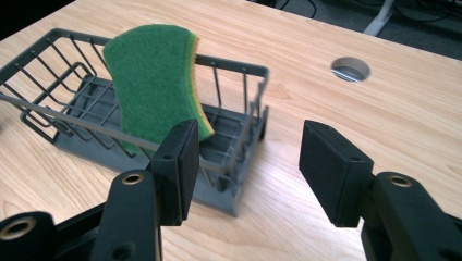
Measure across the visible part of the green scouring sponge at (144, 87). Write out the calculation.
Real size ~ 6.6 cm
Endpoints: (115, 92), (194, 79)
Apparent size = sqrt((194 - 115)**2 + (92 - 79)**2) = 80 px
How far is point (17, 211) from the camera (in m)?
0.242
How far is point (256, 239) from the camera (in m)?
0.210
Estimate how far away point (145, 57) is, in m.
0.180
